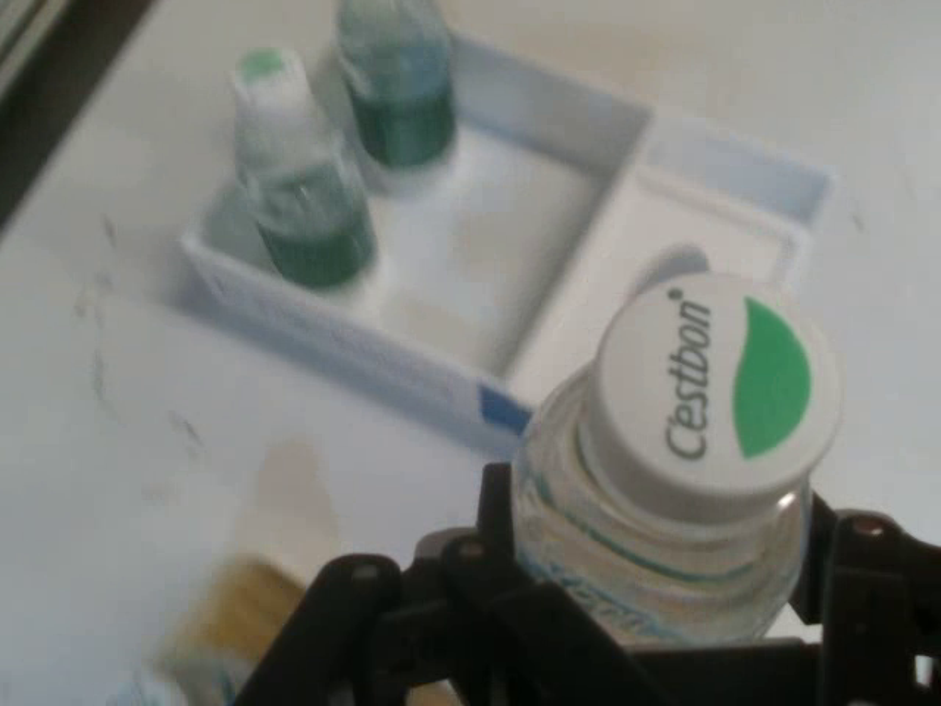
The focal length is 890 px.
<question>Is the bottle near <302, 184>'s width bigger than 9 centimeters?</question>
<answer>no</answer>
